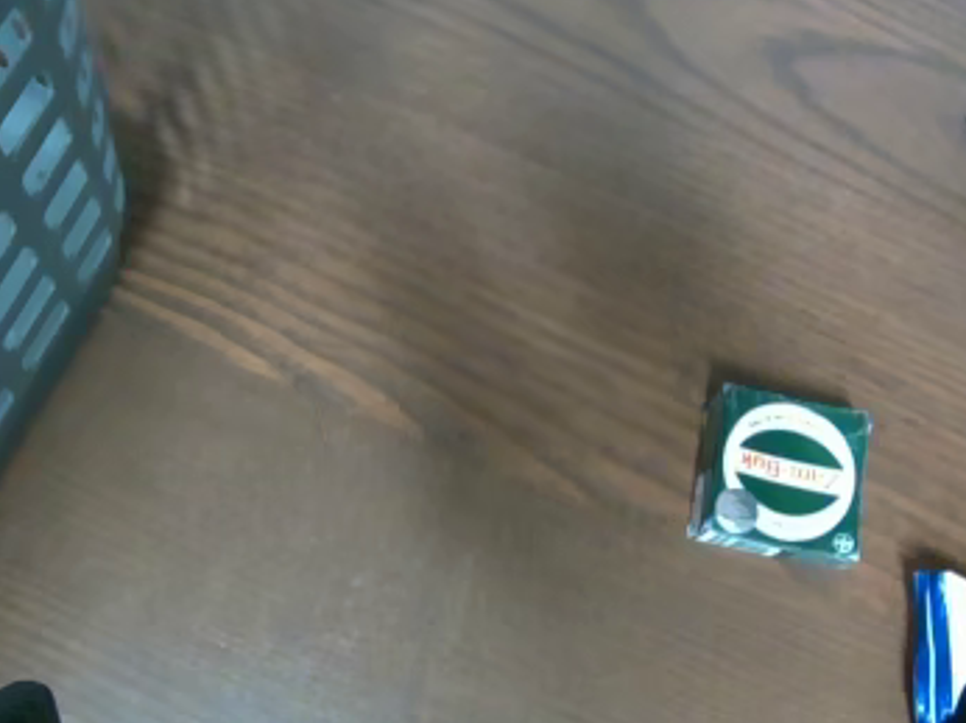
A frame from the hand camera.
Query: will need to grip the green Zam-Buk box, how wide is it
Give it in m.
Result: 0.065 m
